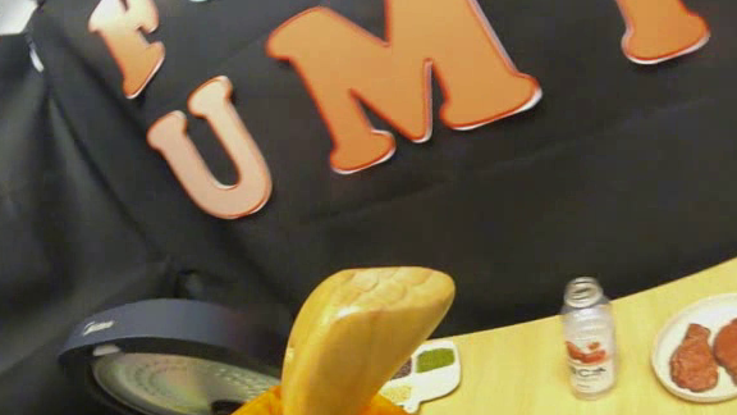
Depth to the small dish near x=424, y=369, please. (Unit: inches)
about 24.9in

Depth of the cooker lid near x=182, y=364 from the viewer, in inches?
about 10.6in

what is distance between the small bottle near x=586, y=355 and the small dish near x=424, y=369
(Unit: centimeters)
about 30.3cm

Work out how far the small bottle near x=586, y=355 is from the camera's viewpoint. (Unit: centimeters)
about 39.9cm

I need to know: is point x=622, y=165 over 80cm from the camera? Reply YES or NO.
NO

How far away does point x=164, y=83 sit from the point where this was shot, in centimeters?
about 75.7cm

